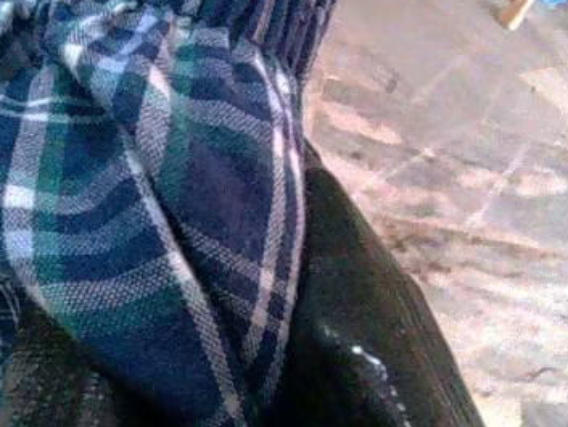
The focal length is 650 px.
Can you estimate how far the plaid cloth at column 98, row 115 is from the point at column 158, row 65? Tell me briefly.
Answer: Around 0.8cm.
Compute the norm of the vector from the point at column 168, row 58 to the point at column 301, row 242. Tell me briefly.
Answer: About 2.3cm.
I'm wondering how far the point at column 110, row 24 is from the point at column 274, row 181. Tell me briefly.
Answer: Around 2.4cm.
